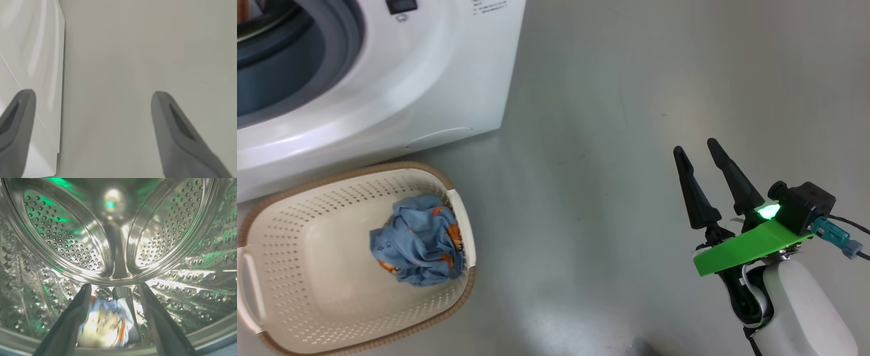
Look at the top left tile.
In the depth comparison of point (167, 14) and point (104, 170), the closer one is point (104, 170).
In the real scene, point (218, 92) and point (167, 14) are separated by 24.7 centimeters, point to point.
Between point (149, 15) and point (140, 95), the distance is 24.0 centimeters.
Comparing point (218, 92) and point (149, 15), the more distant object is point (149, 15).
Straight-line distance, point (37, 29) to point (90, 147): 21.8 centimeters.
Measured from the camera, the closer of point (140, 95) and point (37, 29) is point (37, 29).
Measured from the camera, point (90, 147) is 51.3 centimeters away.
